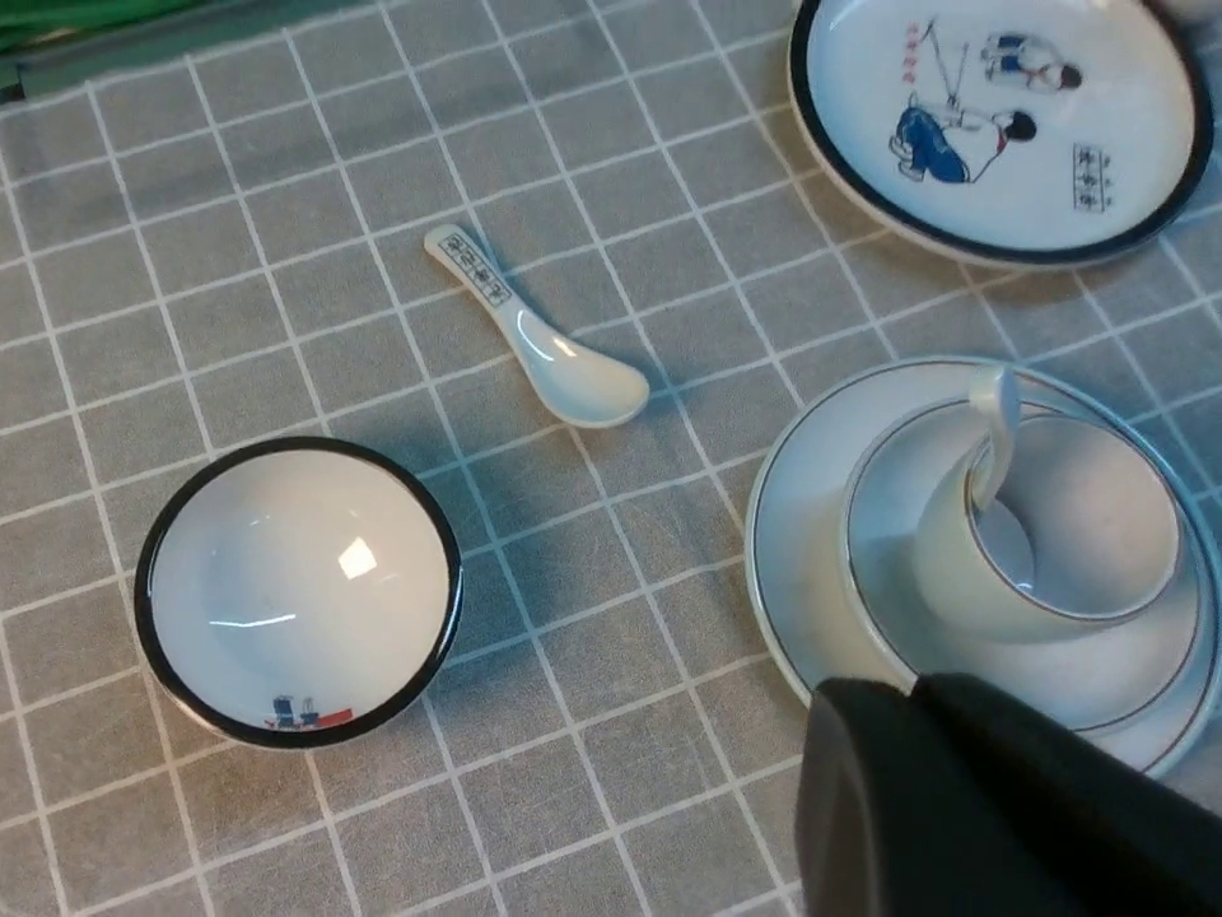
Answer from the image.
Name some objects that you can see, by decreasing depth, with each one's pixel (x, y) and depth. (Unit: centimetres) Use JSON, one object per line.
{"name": "white plate with figures", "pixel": [1022, 134], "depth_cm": 53.8}
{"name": "white ceramic spoon", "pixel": [582, 386], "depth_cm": 47.3}
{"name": "white bowl", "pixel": [298, 592], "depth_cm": 42.4}
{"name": "white mug", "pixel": [1081, 535], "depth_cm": 40.4}
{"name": "white saucer", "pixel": [1099, 680], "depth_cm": 39.9}
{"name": "white ceramic spoon", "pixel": [993, 392], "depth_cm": 36.7}

